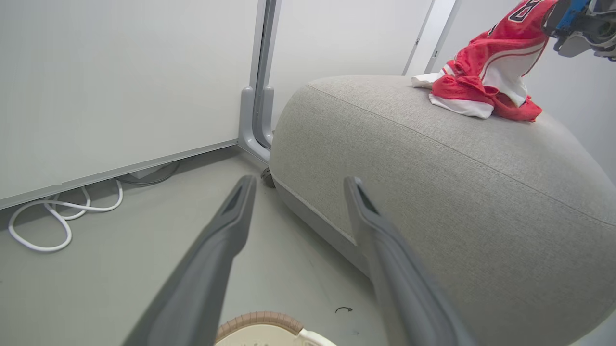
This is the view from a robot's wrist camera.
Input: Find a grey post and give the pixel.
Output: (257, 120)
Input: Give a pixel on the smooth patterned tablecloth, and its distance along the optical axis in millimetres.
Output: I can't answer that: there isn't a smooth patterned tablecloth in the photo.
